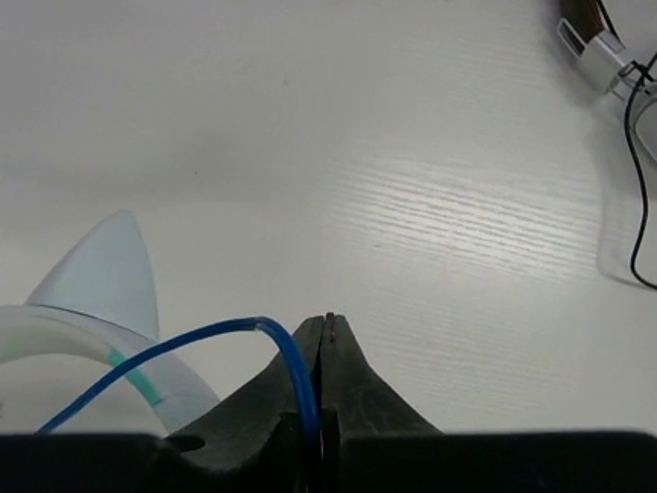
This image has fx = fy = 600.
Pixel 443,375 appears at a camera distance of 35.6 centimeters.
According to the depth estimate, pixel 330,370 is 10.6 centimeters from the camera.
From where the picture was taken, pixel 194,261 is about 36.8 centimeters away.
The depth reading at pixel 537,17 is 38.7 centimeters.
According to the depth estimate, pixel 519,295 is 36.2 centimeters from the camera.
